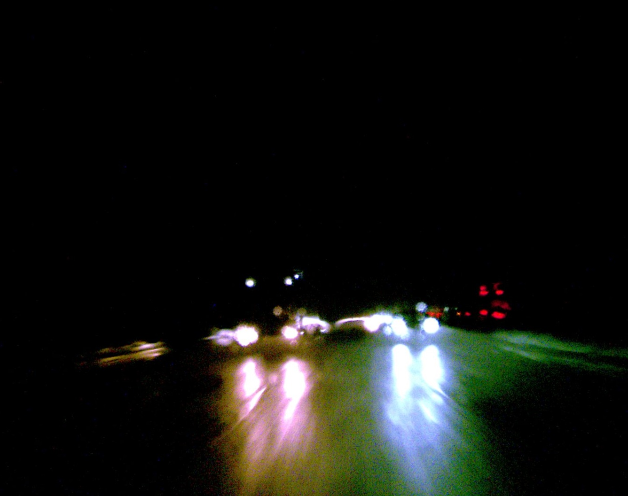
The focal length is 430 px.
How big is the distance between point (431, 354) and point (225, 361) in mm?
8596

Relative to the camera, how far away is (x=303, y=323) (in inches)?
919

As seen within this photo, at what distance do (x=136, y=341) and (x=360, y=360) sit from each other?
11377 mm

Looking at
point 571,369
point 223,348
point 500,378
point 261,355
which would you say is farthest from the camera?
point 223,348

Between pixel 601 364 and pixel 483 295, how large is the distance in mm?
51682

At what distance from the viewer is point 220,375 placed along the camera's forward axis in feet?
42.3

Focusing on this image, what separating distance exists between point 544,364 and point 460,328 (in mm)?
13611

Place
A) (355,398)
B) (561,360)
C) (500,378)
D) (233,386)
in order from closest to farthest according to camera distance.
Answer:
(355,398)
(500,378)
(233,386)
(561,360)

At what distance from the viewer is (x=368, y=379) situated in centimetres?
1069

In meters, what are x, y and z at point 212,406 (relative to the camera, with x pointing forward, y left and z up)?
(8.22, 2.02, -3.10)

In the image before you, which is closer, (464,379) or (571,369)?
(464,379)

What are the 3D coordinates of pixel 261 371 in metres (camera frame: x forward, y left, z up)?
(13.72, 1.73, -4.00)

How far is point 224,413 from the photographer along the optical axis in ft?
24.6

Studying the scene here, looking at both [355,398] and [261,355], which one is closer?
[355,398]

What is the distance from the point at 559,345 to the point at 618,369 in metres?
3.43

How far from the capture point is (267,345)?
67.1ft

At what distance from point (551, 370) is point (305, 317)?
14.9 meters

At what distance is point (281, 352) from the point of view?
839 inches

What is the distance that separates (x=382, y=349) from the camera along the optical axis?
2048cm

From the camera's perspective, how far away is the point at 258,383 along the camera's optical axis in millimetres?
11087

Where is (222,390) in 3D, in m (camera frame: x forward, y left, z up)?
(10.03, 2.22, -3.38)

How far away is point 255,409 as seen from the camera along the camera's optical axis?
7782 millimetres

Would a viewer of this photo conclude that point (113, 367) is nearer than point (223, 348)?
Yes
